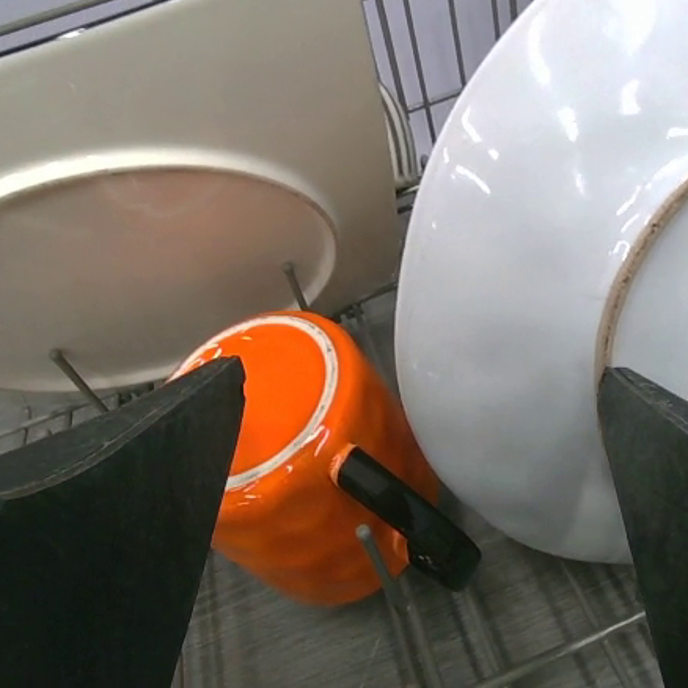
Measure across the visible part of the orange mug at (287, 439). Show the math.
True span ≈ 11.4 cm
Opposite edges: (227, 331), (371, 592)
Span in pixels = √((371 - 227)² + (592 - 331)²) = 298 px
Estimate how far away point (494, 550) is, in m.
0.277
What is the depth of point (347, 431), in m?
0.191
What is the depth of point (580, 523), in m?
0.184
